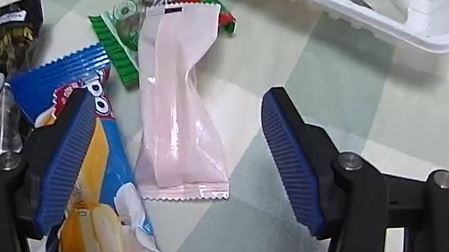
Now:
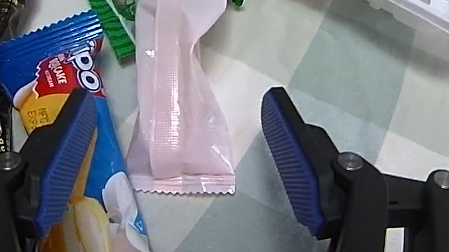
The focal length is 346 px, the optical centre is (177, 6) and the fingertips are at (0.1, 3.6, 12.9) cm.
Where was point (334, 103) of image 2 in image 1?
[318, 118]
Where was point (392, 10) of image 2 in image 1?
[371, 30]
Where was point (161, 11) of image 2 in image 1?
[160, 42]
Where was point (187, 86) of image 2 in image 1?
[185, 107]
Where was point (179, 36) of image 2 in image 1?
[176, 63]
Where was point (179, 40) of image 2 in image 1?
[176, 67]
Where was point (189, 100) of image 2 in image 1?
[187, 119]
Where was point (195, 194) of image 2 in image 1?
[194, 200]
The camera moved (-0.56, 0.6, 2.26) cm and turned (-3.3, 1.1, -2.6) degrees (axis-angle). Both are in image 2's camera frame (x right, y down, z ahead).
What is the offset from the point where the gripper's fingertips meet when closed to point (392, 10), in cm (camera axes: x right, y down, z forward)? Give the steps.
Same point in image 1: (371, 30)
Lens distortion: too large to triangulate
Estimated depth ≈ 16.0 cm
Right of the camera ≈ 11.5 cm
Down from the camera ≈ 0.2 cm
From the fingertips = (right, down, depth) - fingertips = (11.5, 0.2, 16.0) - (0.1, 3.6, 12.9) = (11.4, -3.4, 3.1) cm
Between the fingers? no
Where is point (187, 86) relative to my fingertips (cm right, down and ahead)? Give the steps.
Same point in image 1: (185, 107)
Lens distortion: small
Corrected for the turn = (185, 107) rotated by (3.3, -1.1, 2.6) degrees = (174, 86)
Disparity in x = 174 - 187 = -13 px
Pixels from centre = 174 - 177 = -3 px
Depth = (focal length × move right - pixels from centre × move ahead) / disparity = (346 × (-0.56) - (-3) × 2.26) / (-13) = (-193.76 - (-6.78)) / (-13) = -186.98 / (-13) = 14.4 cm
Right of the camera = (x - centre x) × depth / focal length = (187 - 177) × 14.4 / 346 = 0.4 cm
Down from the camera = (y - centre y) × depth / focal length = (86 - 6) × 14.4 / 346 = 3.3 cm
From the fingertips = (right, down, depth) - fingertips = (0.4, 3.3, 14.4) - (0.1, 3.6, 12.9) = (0.3, -0.3, 1.5) cm
Between the fingers? maybe
